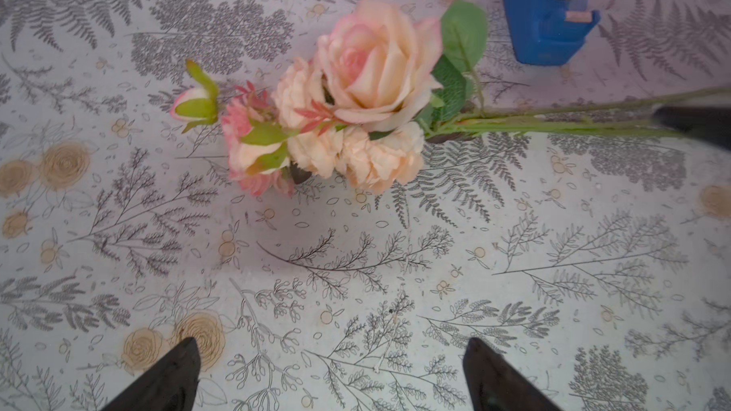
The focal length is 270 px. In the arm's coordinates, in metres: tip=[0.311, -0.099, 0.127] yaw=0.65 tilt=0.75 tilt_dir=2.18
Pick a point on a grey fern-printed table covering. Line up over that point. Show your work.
Grey fern-printed table covering: at (550, 244)
Spot straight below the gripper: (329, 311)
Offset right in the image ≈ 0.179 m
Offset up in the image ≈ 0.046 m
Image right, in the arm's axes = (cos(yaw), sin(yaw)) = (cos(0.65), sin(0.65)) = (0.796, 0.605)
Image up, in the arm's axes = (-sin(yaw), cos(yaw)) = (-0.605, 0.796)
Move = offset right * image right + offset up * image up = 0.179 * (0.796, 0.605) + 0.046 * (-0.605, 0.796) = (0.115, 0.145) m
Goal = tip + move = (0.311, -0.099) + (0.115, 0.145) = (0.426, 0.046) m
Distance to move = sqrt(0.115^2 + 0.145^2) = 0.185 m
Already lined up (within 0.02 m)? 0.185 >= 0.02, so no
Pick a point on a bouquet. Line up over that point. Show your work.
Bouquet: at (389, 89)
Spot straight below the gripper: (329, 311)
Offset right in the image ≈ 0.030 m
Offset up in the image ≈ 0.113 m
Image right, in the arm's axes = (cos(yaw), sin(yaw)) = (cos(0.65), sin(0.65)) = (0.796, 0.605)
Image up, in the arm's axes = (-sin(yaw), cos(yaw)) = (-0.605, 0.796)
Move = offset right * image right + offset up * image up = 0.030 * (0.796, 0.605) + 0.113 * (-0.605, 0.796) = (-0.044, 0.108) m
Goal = tip + move = (0.311, -0.099) + (-0.044, 0.108) = (0.267, 0.009) m
Distance to move = sqrt((-0.044)^2 + 0.108^2) = 0.117 m
Already lined up (within 0.02 m)? 0.117 >= 0.02, so no
